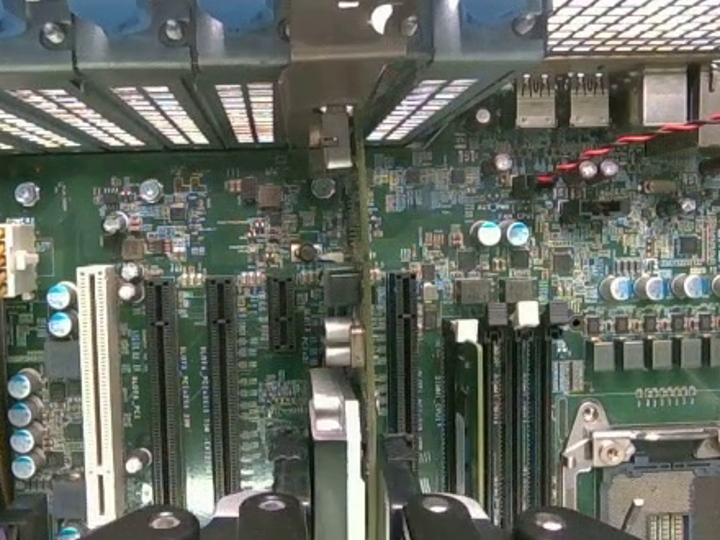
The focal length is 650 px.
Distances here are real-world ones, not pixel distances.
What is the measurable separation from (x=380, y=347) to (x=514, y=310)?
1.82 inches

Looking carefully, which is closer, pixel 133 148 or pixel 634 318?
pixel 133 148

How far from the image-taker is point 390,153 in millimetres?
224

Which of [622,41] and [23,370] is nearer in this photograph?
[622,41]

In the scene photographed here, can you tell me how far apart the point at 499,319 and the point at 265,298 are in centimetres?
7.8

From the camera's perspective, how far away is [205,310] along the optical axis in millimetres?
218

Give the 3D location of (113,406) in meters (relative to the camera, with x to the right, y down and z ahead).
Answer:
(-0.082, 0.046, 0.209)

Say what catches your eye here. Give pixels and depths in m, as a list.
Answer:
- motherboard (567,238): 0.233 m
- gpu (339,452): 0.144 m

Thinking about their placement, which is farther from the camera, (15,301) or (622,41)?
(15,301)

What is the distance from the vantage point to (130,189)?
21.3 centimetres

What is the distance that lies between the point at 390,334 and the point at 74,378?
109 mm

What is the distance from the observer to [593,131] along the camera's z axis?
0.225 metres

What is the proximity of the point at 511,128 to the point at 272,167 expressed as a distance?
0.270ft

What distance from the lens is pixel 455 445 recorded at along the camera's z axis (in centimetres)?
22.9

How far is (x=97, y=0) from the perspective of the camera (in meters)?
0.095

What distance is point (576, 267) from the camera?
23.4 centimetres

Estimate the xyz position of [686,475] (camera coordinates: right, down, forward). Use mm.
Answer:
(116, 73, 241)

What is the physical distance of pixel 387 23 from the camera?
11.1 centimetres
